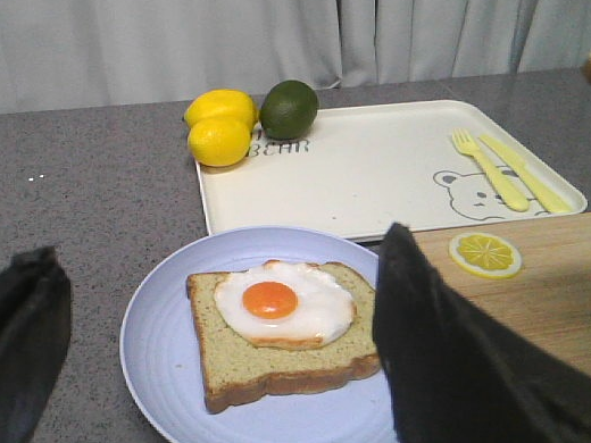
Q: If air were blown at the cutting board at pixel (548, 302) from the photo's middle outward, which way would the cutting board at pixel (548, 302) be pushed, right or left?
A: Right
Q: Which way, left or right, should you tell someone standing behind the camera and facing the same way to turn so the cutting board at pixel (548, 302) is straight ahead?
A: Right
